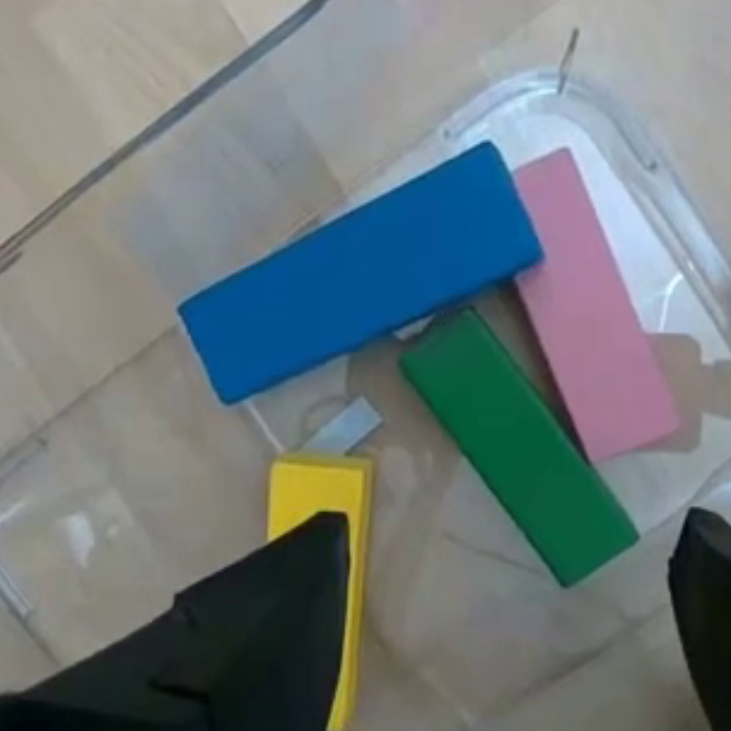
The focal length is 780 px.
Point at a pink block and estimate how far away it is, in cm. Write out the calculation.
Location: (611, 379)
Opposite edges: (525, 166), (637, 446)
Size in the image = sqrt((637 - 525)^2 + (446 - 166)^2) = 302 px
True size ≈ 7.6 cm
Distance from the camera = focal length * true size / size in the image = 780 * 7.6 / 302 = 19.6 cm
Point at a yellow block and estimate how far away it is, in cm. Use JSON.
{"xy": [322, 483], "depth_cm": 20.4}
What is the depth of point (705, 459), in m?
0.22
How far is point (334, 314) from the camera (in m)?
0.19
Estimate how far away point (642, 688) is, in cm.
23.1
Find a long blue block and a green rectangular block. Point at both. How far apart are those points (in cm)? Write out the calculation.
Long blue block: pixel (433, 242), depth ≈ 18.6 cm
Green rectangular block: pixel (466, 375), depth ≈ 19.8 cm
Gap across the image ≈ 3.2 cm
Depth gap = 19.8 - 18.6 = 1.2 cm
Straight-line distance = sqrt(gap across the image^2 + depth gap^2) = sqrt(3.2^2 + 1.2^2) = 3.4 cm
